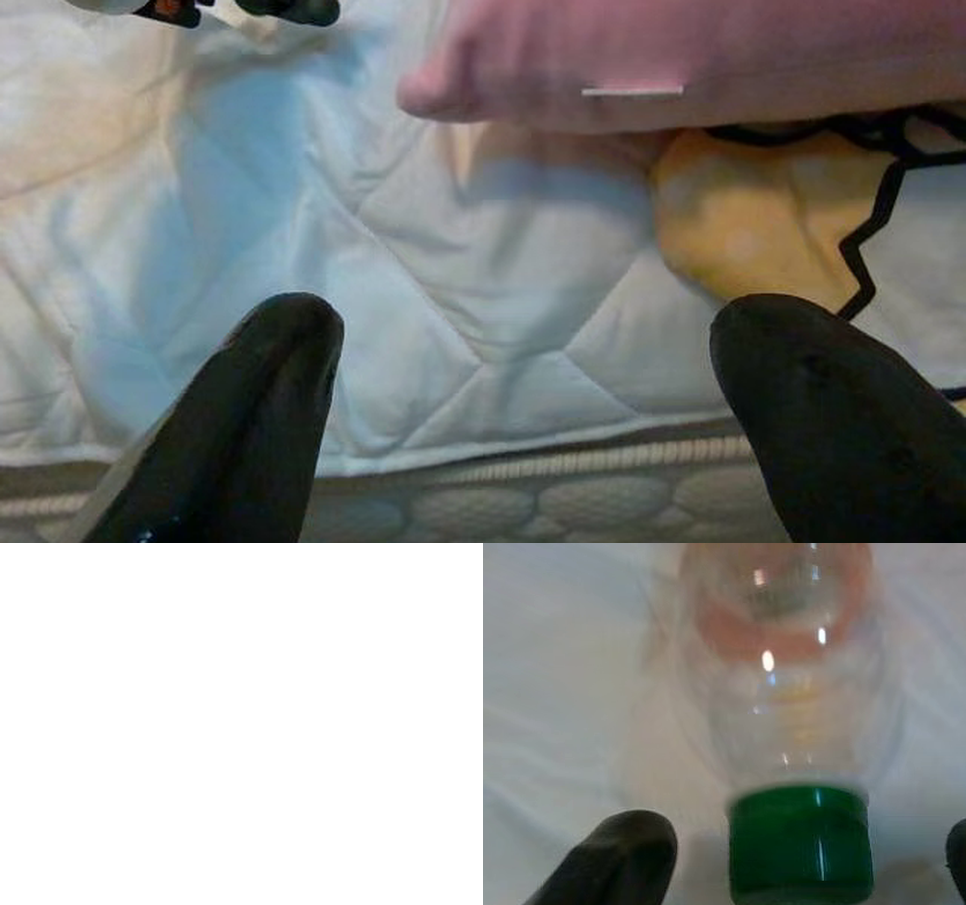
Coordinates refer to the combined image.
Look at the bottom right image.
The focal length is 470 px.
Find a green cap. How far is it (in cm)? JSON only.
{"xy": [802, 848], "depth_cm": 9.5}
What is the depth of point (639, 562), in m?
0.18
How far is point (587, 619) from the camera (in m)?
0.17
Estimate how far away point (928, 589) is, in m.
0.16
